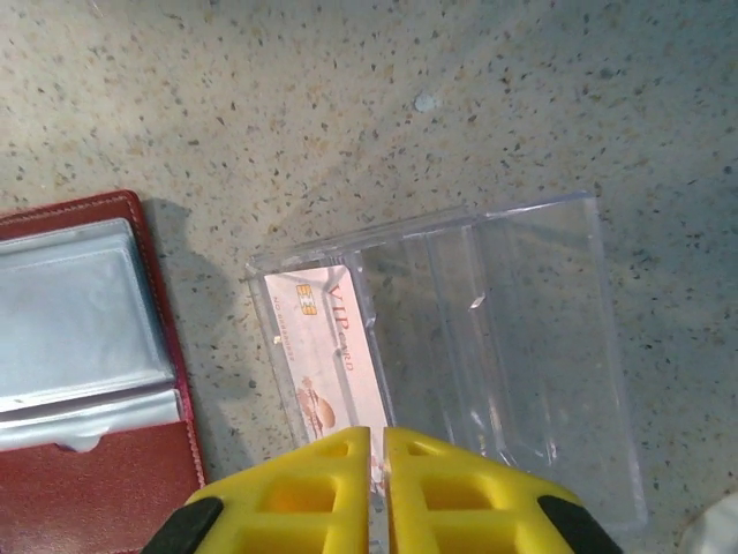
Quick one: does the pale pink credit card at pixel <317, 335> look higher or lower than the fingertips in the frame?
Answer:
higher
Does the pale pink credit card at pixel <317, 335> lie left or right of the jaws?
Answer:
left
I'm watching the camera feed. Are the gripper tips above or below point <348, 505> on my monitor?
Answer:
above
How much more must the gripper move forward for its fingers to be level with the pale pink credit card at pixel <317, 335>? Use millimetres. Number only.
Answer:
72
